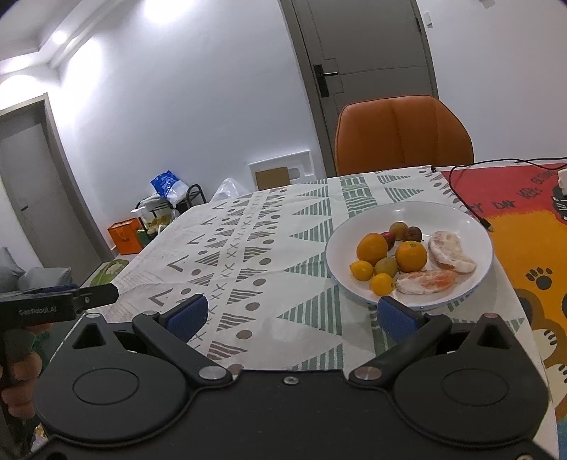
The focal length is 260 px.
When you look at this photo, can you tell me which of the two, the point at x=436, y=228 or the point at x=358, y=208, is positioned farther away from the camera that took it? The point at x=358, y=208
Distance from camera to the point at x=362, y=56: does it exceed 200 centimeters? No
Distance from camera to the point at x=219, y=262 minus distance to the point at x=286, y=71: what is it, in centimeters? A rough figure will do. Around -109 centimeters
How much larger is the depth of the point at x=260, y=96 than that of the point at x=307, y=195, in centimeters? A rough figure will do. Around 106 centimeters
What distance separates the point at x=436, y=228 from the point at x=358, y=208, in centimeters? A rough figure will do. Around 16 centimeters
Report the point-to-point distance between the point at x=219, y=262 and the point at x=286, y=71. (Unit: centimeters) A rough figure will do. Around 156 centimeters
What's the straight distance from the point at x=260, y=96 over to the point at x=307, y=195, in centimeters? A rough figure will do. Around 138 centimeters
